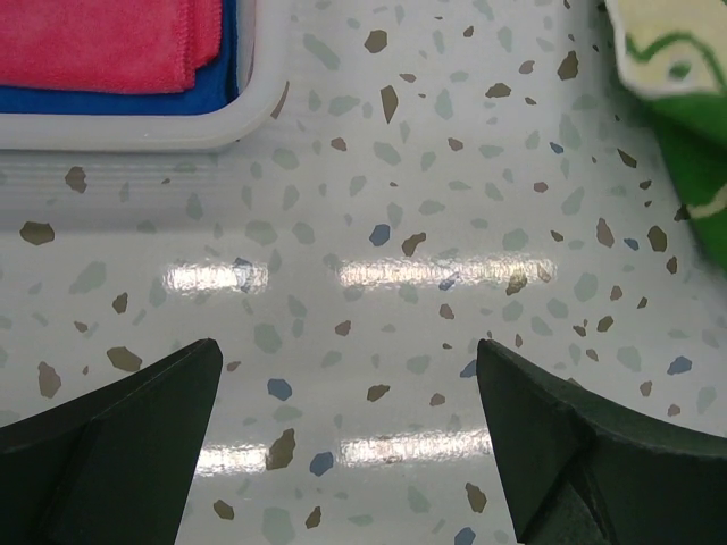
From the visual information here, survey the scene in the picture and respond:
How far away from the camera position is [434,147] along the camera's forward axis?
0.976ft

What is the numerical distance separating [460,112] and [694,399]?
0.829ft

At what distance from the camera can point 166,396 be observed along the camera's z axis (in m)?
0.109

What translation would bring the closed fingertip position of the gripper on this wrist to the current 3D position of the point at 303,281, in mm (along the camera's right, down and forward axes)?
(-34, -21, 129)

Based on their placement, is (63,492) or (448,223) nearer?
(63,492)

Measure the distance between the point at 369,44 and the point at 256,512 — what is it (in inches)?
12.10

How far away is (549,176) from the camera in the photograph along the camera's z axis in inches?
12.01

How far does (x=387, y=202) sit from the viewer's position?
28.9 centimetres

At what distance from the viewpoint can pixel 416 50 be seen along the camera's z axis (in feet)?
0.999

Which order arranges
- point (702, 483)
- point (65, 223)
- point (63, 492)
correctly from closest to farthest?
1. point (702, 483)
2. point (63, 492)
3. point (65, 223)

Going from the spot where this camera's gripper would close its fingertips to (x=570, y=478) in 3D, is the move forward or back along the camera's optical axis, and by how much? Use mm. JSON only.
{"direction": "back", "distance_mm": 66}

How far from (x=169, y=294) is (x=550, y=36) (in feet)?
1.039

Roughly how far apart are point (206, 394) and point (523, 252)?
0.228 metres

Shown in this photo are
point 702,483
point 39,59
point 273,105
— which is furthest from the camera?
point 39,59

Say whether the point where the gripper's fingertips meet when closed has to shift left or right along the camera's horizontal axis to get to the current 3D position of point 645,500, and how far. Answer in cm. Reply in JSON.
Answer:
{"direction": "right", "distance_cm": 4.6}

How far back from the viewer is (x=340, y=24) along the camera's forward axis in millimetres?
300

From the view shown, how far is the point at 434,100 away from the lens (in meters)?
0.302

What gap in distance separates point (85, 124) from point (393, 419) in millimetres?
219

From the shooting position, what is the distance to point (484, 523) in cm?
27.2

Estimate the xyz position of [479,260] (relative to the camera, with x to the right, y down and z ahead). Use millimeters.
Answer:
(72, -10, 292)

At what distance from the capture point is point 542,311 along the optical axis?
0.962 feet

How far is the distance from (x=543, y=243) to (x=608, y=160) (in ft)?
0.264

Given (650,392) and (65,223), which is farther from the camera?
(650,392)

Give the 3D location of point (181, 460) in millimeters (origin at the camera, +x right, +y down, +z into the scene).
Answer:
(-51, 49, 118)

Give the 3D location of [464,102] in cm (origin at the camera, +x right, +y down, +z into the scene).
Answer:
(6.4, -12.0, 30.4)

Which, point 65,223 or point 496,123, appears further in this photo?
point 496,123

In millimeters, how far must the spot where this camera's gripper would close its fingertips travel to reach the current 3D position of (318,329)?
129
